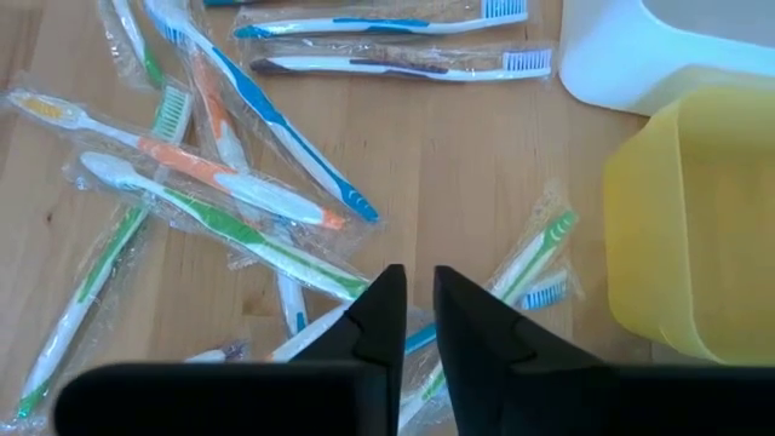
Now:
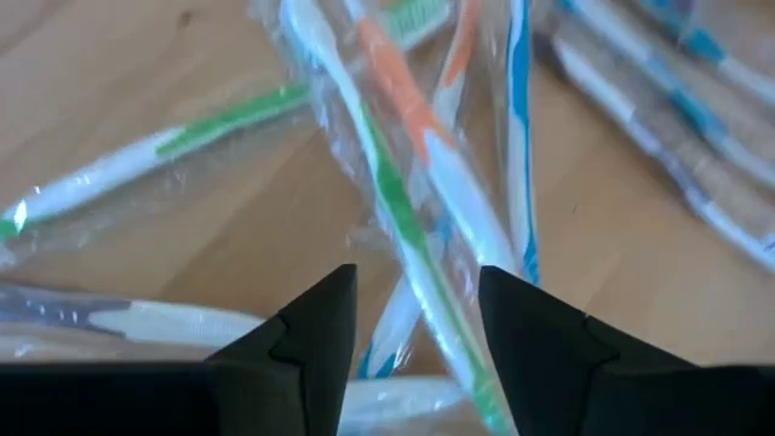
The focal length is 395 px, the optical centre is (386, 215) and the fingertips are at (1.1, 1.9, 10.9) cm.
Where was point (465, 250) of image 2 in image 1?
[300, 226]
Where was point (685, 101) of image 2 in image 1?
[384, 27]
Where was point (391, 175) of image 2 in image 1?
[212, 214]
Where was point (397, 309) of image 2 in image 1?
[285, 287]
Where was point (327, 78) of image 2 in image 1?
[146, 189]
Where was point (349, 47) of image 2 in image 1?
[144, 165]
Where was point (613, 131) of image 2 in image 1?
[355, 76]
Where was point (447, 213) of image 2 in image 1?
[275, 214]
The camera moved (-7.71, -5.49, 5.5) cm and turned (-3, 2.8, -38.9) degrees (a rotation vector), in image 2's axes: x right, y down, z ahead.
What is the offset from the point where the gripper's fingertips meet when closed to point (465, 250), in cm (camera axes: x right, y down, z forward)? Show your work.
Match in image 1: (300, 226)
Lens distortion: small
Corrected for the turn = (300, 226) rotated by (3, -2.8, 38.9) degrees = (300, 143)
Parallax in x = 300 − 465 = -165 px
Pixels from centre = 300 − 386 = -86 px
Depth = (focal length × move right − pixels from centre × move ahead) / parallax = (395 × (-7.71) − (-86) × 5.5) / (-165) = (-3045.45 − (-473)) / (-165) = -2572.45 / (-165) = 15.6 cm
Right of the camera = (x − centre x) × depth / focal length = (465 − 386) × 15.6 / 395 = 3.1 cm
Down from the camera = (y − centre y) × depth / focal length = (250 − 215) × 15.6 / 395 = 1.4 cm
From the fingertips = (right, down, depth) − fingertips = (3.1, 1.4, 15.6) − (1.1, 1.9, 10.9) = (2.0, -0.5, 4.7) cm
Between the fingers? no
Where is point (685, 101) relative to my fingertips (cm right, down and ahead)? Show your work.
Match in image 1: (384, 27)
Lens distortion: small
Corrected for the turn = (384, 27) rotated by (3, -2.8, 38.9) degrees = (494, 39)
Parallax in x = 494 − 685 = -191 px
Pixels from centre = 494 − 386 = 108 px
Depth = (focal length × move right − pixels from centre × move ahead) / parallax = (395 × (-7.71) − 108 × 5.5) / (-191) = (-3045.45 − 594) / (-191) = -3639.45 / (-191) = 19.1 cm
Right of the camera ≈ 14.7 cm
Down from the camera ≈ -5.6 cm
From the fingertips = (right, down, depth) − fingertips = (14.7, -5.6, 19.1) − (1.1, 1.9, 10.9) = (13.6, -7.5, 8.2) cm
Between the fingers? no
